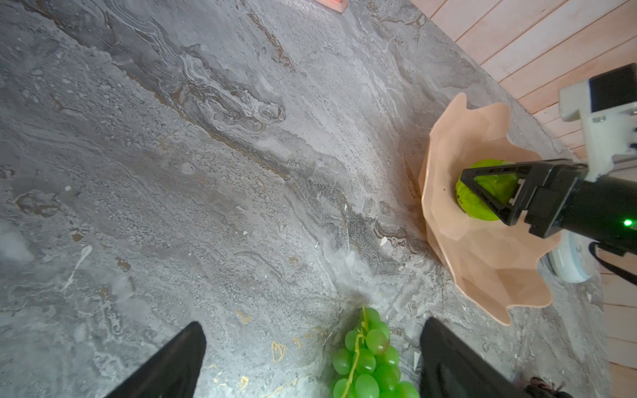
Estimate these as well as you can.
Query: For the quickest grab of the bumpy lime-green ball near 501,184, should the gripper parked at the right or left edge of the picture be used?
Result: right
Query: Would the horizontal pixel coordinate of the centre be smaller than that of the bumpy lime-green ball near 501,184?
Result: yes
